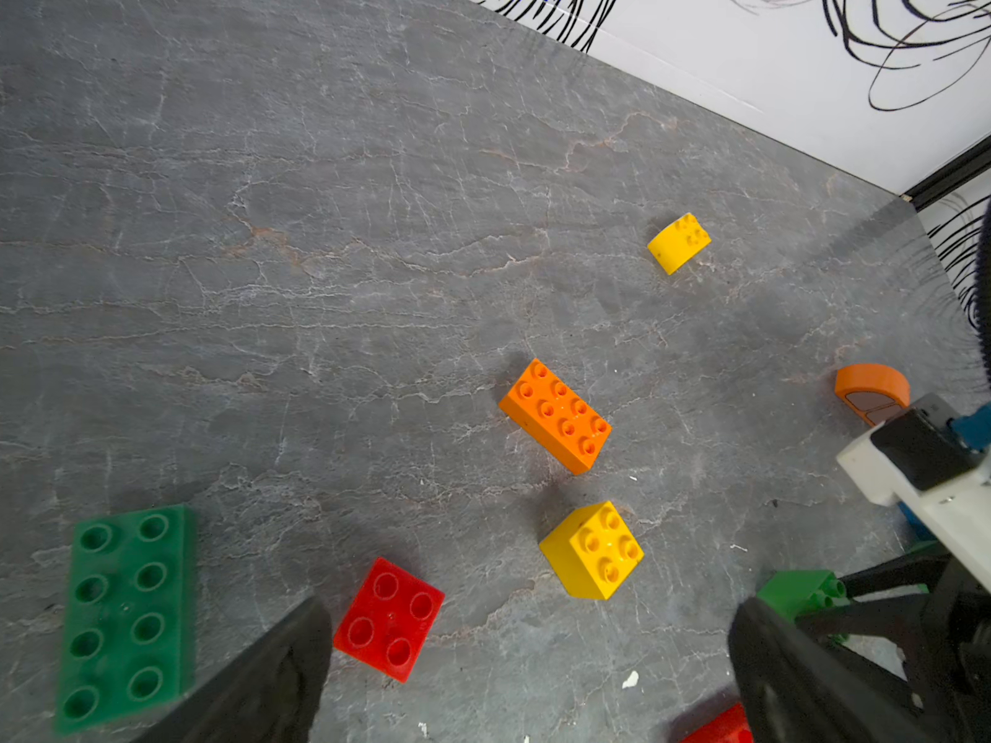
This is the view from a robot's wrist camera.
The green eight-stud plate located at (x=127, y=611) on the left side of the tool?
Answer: Yes
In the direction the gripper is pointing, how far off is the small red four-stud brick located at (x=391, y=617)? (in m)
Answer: 0.040 m
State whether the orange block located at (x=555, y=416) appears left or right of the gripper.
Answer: Right
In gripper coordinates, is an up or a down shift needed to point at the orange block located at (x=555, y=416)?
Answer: Down
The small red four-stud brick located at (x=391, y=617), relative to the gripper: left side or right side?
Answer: Left
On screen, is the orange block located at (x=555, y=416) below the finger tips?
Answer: No
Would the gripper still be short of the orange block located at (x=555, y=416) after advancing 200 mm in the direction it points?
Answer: No
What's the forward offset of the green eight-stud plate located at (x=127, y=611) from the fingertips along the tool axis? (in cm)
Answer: 3.2 cm
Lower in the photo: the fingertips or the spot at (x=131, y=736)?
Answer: The spot at (x=131, y=736)
